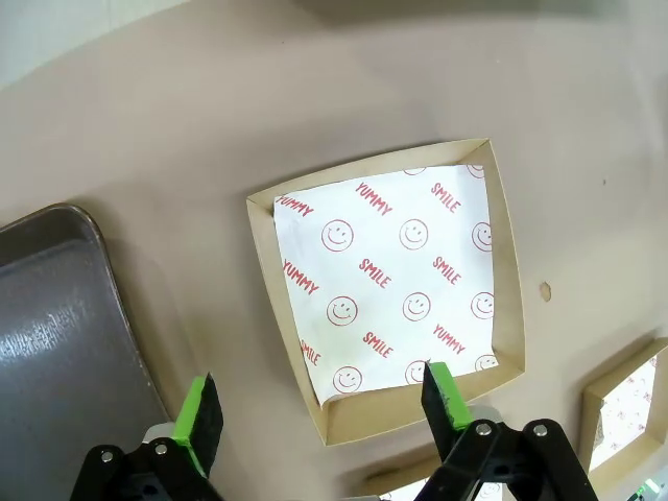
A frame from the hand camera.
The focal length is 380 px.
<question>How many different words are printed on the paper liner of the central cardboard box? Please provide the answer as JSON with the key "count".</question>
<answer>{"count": 2}</answer>
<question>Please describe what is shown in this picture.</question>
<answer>The picture shows an empty cardboard box lined with printed white paper on a beige surface, with a dark metal tray to the left, parts of other lined boxes nearby, and black gripper fingers with green tips at the lower edge.</answer>
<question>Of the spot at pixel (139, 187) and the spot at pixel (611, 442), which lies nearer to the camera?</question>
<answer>The spot at pixel (139, 187) is closer.</answer>
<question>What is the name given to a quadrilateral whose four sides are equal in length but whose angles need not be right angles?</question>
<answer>A rhombus</answer>
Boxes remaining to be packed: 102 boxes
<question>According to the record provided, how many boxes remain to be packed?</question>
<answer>There are 102 boxes remaining to be packed.</answer>
